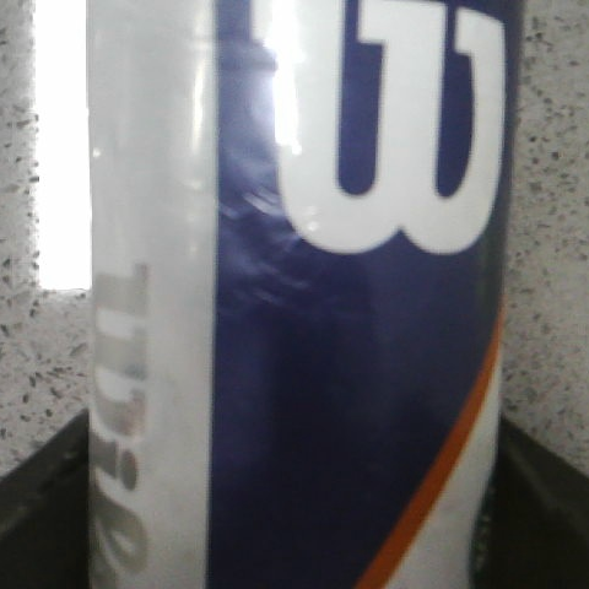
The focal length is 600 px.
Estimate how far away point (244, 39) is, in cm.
7.2
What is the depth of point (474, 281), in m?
0.083
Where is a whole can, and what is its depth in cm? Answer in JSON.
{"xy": [301, 165], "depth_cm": 7.4}
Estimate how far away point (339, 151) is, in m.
0.074
